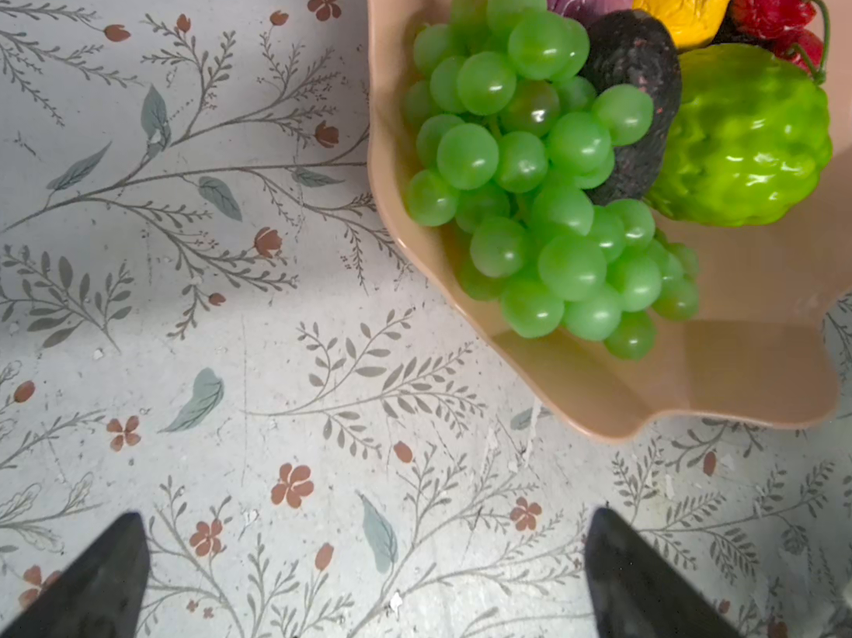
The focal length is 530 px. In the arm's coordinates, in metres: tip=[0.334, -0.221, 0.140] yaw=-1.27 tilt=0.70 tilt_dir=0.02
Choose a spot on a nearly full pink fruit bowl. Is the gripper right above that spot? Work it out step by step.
Nearly full pink fruit bowl: pixel (749, 390)
Going straight down, the gripper lands at: (288, 438)
Offset right in the image ≈ 0.171 m
Offset up in the image ≈ 0.017 m
Image right, in the arm's axes = (cos(yaw), sin(yaw)) = (cos(-1.27), sin(-1.27)) = (0.296, -0.955)
Image up, in the arm's axes = (-sin(yaw), cos(yaw)) = (0.955, 0.296)
Move = offset right × image right + offset up × image up = 0.171 × (0.296, -0.955) + 0.017 × (0.955, 0.296) = (0.067, -0.158) m
Target = tip + move = (0.334, -0.221) + (0.067, -0.158) = (0.401, -0.379) m
Distance to move = √(0.067² + (-0.158)²) = 0.172 m
Lined up (within 0.02 m)? 0.172 ≥ 0.02, so no
